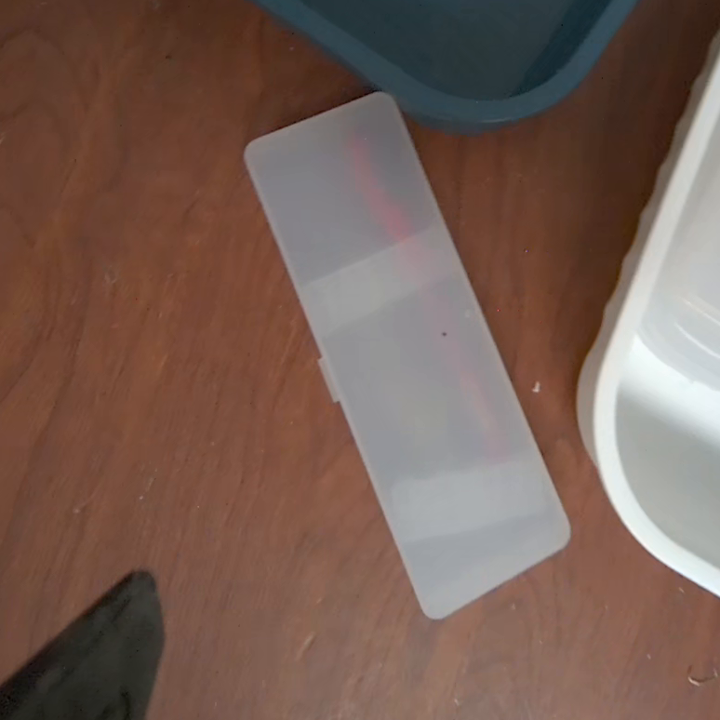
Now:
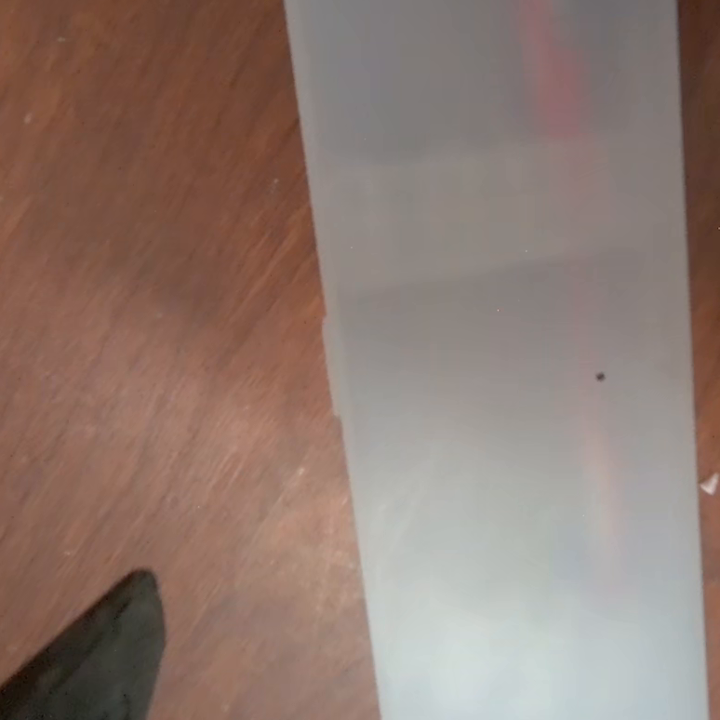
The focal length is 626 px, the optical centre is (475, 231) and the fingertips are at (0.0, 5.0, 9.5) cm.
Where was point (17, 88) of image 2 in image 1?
[153, 303]
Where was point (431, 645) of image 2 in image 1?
[410, 501]
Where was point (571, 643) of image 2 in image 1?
[477, 475]
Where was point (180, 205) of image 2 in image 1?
[238, 332]
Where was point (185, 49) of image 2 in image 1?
[226, 261]
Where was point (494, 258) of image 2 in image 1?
[389, 304]
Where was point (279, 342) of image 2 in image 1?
[299, 383]
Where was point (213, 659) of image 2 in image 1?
[306, 570]
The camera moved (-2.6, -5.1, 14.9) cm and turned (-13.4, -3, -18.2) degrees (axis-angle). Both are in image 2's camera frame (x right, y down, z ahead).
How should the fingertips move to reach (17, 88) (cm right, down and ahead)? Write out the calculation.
Same point in image 1: (153, 303)
Lens distortion: small
With the camera's turn undone = (153, 303) rotated by (13.4, 3, 18.2) degrees = (204, 60)
Disparity in x = 204 - 17 = 187 px
Pixels from centre = 204 - 475 = -271 px
Depth = (focal length · move right - pixels from centre · move ahead) / disparity = (626 · (-2.6) - (-271) · 14.9) / 187 = (-1627.6 - (-4037.9)) / 187 = 2410.3 / 187 = 12.9 cm
Right of the camera ≈ -9.5 cm
Down from the camera ≈ -2.8 cm
Offset = (right, down, depth) - fingertips = (-9.5, -2.8, 12.9) - (0.0, 5.0, 9.5) = (-9.5, -7.8, 3.4) cm
If I closed now, would that point be between the fingertips? no
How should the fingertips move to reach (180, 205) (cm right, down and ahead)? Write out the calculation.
Same point in image 1: (238, 332)
Lens distortion: small
With the camera's turn undone = (238, 332) rotated by (13.4, 3, 18.2) degrees = (277, 114)
Disparity in x = 277 - 180 = 97 px
Pixels from centre = 277 - 475 = -198 px
Depth = (focal length · move right - pixels from centre · move ahead) / disparity = (626 · (-2.6) - (-198) · 14.9) / 97 = (-1627.6 - (-2950.2)) / 97 = 1322.6 / 97 = 13.6 cm
Right of the camera = (x - centre x) · depth / focal length = (180 - 475) · 13.6 / 626 = -6.4 cm
Down from the camera = (y - centre y) · depth / focal length = (205 - 231) · 13.6 / 626 = -0.6 cm
Offset = (right, down, depth) - fingertips = (-6.4, -0.6, 13.6) - (0.0, 5.0, 9.5) = (-6.4, -5.6, 4.1) cm
If I closed now, would that point be between the fingertips? no
